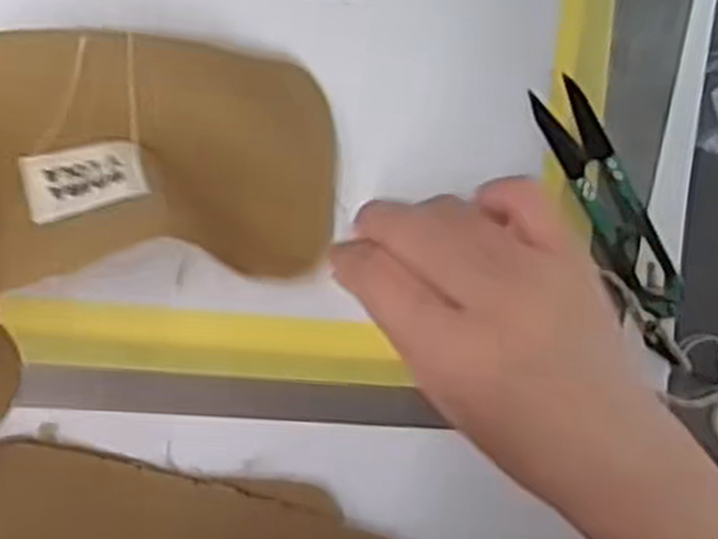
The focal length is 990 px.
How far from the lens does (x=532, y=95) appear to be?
39.5 cm

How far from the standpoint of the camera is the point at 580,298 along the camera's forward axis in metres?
0.318

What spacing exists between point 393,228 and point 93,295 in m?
0.101

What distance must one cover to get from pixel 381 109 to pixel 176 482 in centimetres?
16.2

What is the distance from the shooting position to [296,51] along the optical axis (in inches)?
14.78

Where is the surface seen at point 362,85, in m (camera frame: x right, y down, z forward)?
(0.001, -0.071, 0.382)

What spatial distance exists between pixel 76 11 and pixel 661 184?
24.4 cm

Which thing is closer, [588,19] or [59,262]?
[59,262]

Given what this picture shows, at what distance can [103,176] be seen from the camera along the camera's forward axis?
1.088 feet

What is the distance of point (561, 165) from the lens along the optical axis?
40.0cm

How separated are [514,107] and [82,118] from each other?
16.9 centimetres

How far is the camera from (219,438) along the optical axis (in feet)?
1.262

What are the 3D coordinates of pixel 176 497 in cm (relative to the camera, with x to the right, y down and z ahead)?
(-6.9, 8.4, 37.0)

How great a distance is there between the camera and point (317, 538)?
0.387 m

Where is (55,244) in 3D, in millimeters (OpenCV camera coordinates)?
(-101, -8, 322)

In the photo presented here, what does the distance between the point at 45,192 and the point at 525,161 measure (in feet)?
0.607

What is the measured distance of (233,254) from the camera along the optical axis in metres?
0.346

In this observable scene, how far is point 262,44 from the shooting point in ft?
1.216

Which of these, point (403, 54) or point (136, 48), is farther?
point (403, 54)

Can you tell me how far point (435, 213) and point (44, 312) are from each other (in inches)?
5.80
